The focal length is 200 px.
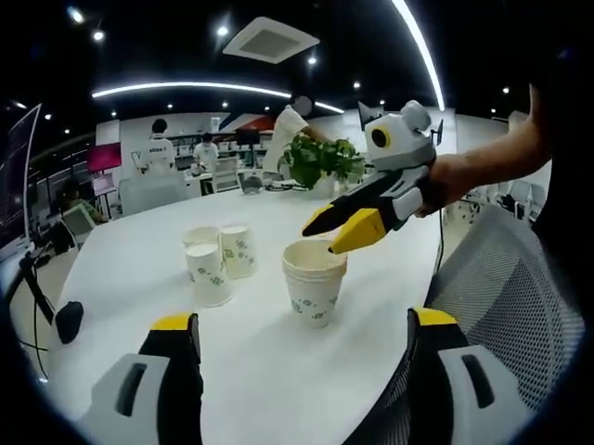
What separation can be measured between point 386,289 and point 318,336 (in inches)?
5.69

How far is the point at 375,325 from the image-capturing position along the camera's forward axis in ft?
0.719

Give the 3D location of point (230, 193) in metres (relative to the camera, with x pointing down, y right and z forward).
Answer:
(-0.176, -0.439, 1.158)

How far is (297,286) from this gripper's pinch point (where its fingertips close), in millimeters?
77

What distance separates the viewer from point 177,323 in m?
0.077

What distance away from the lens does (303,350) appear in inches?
7.56

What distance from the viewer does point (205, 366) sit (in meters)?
0.158

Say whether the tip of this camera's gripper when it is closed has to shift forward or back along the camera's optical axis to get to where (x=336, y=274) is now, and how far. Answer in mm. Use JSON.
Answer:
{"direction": "forward", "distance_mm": 71}

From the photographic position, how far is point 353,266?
0.362 metres

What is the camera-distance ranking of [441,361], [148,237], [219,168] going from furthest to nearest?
[219,168] > [148,237] > [441,361]

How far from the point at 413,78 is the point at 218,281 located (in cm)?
505.6

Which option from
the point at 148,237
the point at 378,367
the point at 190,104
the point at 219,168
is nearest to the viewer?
the point at 378,367

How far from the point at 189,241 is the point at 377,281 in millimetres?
325

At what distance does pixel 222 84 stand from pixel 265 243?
4.141 m

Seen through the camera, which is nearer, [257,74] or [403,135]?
[403,135]

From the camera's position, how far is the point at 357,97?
182.18 inches

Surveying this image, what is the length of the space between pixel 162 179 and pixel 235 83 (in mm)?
3534

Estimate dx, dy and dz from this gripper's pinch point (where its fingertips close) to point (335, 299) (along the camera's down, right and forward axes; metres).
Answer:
(0.043, 0.043, 0.095)

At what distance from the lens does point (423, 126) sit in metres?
0.172

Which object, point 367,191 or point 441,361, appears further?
point 367,191

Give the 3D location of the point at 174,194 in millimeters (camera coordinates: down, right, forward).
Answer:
(-163, -759, 987)

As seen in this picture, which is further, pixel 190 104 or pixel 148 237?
pixel 190 104

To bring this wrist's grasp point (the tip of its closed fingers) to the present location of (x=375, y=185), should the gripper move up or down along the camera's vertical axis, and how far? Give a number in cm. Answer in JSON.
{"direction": "up", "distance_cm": 9.6}

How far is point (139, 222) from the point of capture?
0.673 metres

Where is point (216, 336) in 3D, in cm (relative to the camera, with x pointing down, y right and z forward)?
(14.8, -10.9, 20.5)

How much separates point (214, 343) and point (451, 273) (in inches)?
15.16

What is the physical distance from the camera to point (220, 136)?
501.3 centimetres
